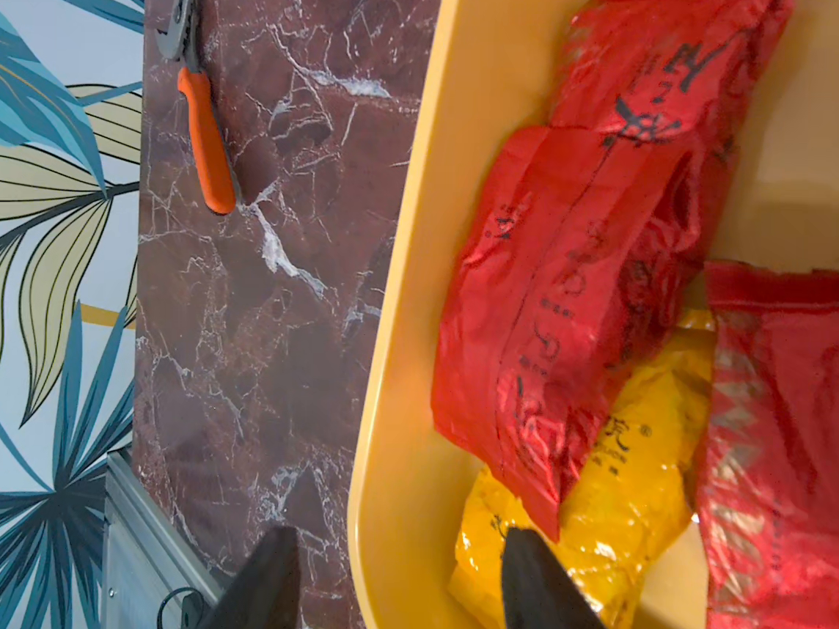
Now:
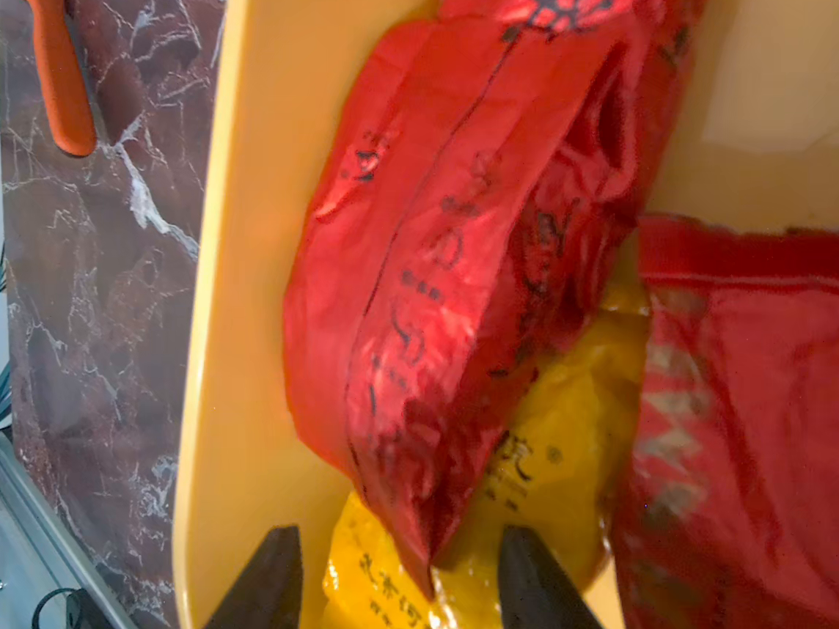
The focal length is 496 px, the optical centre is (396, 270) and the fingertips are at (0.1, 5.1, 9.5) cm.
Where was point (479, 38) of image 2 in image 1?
[585, 143]
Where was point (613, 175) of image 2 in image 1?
[684, 235]
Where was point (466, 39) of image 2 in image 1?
[576, 143]
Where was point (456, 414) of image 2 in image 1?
[581, 395]
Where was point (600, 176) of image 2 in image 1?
[675, 235]
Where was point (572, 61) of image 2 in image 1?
[654, 163]
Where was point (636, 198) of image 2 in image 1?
[701, 249]
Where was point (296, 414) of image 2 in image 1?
[442, 409]
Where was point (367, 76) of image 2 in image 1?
[499, 165]
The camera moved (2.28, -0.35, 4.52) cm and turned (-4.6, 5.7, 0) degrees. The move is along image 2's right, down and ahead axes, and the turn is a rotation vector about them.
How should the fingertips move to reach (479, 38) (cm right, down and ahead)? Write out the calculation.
In image 1: (585, 143)
Lens distortion: small
Without the rotation = (585, 143) rotated by (4.6, -5.7, 0) degrees = (534, 104)
Shift in y = 104 - 38 = 66 px
Pixels from centre = 104 - 270 = -166 px
Depth = (focal length * move down - pixels from centre * move ahead) / shift = (496 * (-0.35) - (-166) * 4.52) / 66 = (-173.6 - (-750.32)) / 66 = 576.72 / 66 = 8.7 cm
Right of the camera ~ 1.5 cm
Down from the camera ~ -3.8 cm
From the fingertips = (right, down, depth) - fingertips = (1.5, -3.8, 8.7) - (0.1, 5.1, 9.5) = (1.4, -8.9, -0.8) cm
Between the fingers? no
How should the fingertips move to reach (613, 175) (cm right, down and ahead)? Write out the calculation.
In image 1: (684, 235)
Lens distortion: small, but non-square pixels can throw off triangulation
Estimated depth ~ 8.2 cm
Right of the camera = (x - centre x) * depth / focal length = (613 - 396) * 8.2 / 496 = 3.6 cm
Down from the camera = (y - centre y) * depth / focal length = (175 - 270) * 8.2 / 496 = -1.6 cm
From the fingertips = (right, down, depth) - fingertips = (3.6, -1.6, 8.2) - (0.1, 5.1, 9.5) = (3.5, -6.7, -1.3) cm
Between the fingers? no
